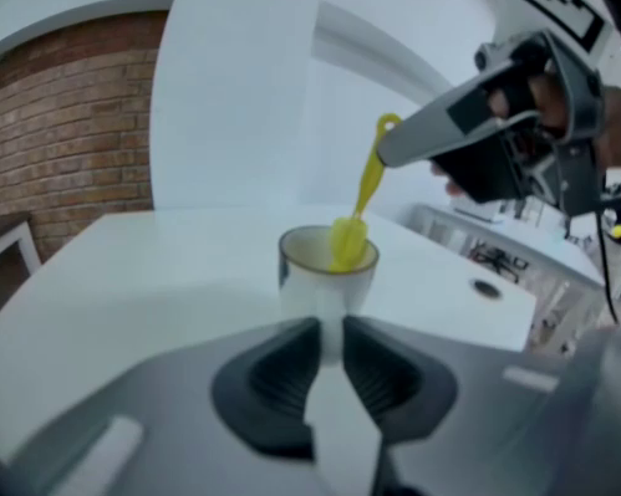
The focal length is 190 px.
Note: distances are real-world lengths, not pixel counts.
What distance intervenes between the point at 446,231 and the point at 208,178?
1.738 m

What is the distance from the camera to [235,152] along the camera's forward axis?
0.448 metres

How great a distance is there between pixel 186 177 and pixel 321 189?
51.7cm

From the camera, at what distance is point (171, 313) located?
0.593 ft

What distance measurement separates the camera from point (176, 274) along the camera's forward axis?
0.239 metres

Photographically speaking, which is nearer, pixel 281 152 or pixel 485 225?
pixel 281 152

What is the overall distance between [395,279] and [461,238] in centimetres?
197.7

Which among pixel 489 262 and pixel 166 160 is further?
pixel 489 262

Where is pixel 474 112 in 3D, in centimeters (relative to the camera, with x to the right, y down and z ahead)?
(8.6, -7.0, 6.2)

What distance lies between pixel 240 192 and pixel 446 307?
534 mm

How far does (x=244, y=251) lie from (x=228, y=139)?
32.5cm

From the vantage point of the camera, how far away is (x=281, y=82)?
397 mm

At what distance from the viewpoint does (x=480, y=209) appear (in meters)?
0.745

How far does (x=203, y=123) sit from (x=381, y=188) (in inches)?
32.66

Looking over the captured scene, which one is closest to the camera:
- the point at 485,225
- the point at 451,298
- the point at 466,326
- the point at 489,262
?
the point at 466,326

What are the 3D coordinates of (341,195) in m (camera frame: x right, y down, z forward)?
(0.142, -0.239, 0.828)

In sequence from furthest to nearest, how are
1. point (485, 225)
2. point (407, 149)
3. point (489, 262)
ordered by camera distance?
point (489, 262) > point (485, 225) > point (407, 149)

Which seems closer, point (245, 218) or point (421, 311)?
point (421, 311)

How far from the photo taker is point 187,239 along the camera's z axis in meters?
0.325

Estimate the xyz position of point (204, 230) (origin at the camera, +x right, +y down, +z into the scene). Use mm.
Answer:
(-219, -32, 365)

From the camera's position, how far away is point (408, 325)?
0.195 metres

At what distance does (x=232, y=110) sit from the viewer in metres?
0.392

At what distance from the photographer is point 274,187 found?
0.534 m
